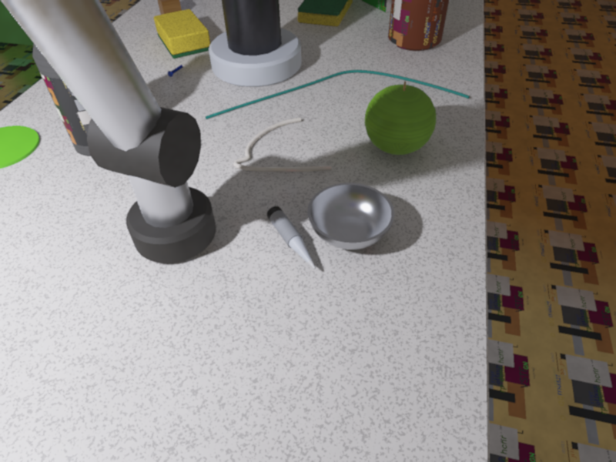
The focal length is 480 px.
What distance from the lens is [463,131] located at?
59.9 centimetres

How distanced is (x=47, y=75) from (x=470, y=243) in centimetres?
47.1

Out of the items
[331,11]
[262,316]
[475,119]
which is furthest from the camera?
[331,11]

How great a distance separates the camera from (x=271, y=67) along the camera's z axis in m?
0.67

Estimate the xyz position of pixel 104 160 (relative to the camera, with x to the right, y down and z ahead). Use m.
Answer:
(-0.166, -0.057, 0.388)

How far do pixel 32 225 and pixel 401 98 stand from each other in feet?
1.36

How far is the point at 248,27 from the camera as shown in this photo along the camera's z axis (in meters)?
0.65

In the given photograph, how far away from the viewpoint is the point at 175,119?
0.38 meters

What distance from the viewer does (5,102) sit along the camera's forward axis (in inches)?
87.88

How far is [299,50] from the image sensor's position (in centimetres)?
69.4

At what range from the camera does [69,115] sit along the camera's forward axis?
0.54m

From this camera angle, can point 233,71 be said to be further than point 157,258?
Yes

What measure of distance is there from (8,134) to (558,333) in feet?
4.45

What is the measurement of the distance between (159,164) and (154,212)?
0.07 metres

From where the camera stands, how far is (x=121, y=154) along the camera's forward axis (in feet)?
1.24

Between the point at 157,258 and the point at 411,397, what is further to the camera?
the point at 157,258

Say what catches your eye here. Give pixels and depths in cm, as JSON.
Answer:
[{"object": "bowl", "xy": [350, 215], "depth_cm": 49.2}, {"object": "sponge", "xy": [182, 33], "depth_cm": 73.8}, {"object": "marker", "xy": [289, 232], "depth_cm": 46.0}]

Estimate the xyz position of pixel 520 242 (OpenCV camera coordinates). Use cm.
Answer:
(69.7, 3.9, 155.9)
